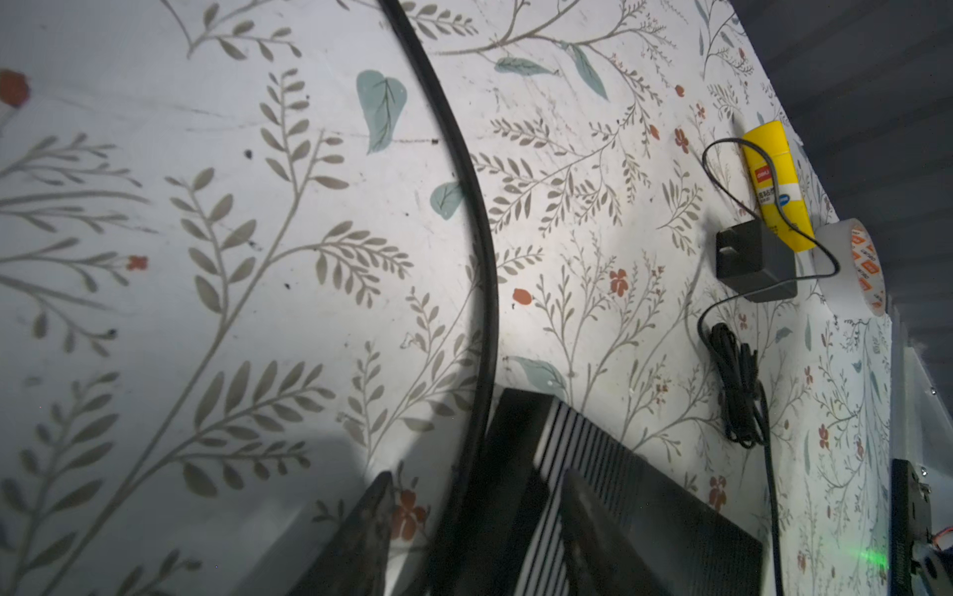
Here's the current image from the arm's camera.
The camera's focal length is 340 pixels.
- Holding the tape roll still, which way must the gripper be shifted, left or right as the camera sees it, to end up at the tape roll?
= right
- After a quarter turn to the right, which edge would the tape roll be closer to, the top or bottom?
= bottom
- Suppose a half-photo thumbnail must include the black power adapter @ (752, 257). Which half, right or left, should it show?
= right
